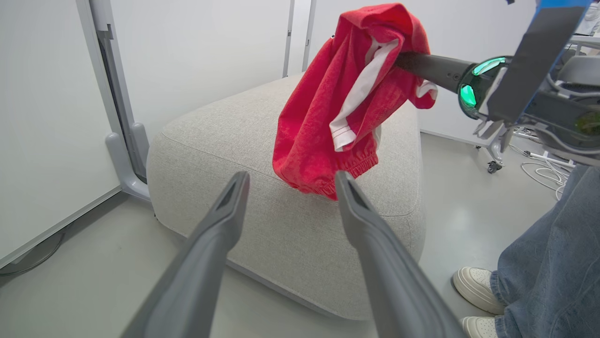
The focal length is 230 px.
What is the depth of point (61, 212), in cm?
52.8
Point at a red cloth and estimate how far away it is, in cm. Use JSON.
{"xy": [380, 28], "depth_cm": 16.7}
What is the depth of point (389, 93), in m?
0.211
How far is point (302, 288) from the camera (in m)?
0.410
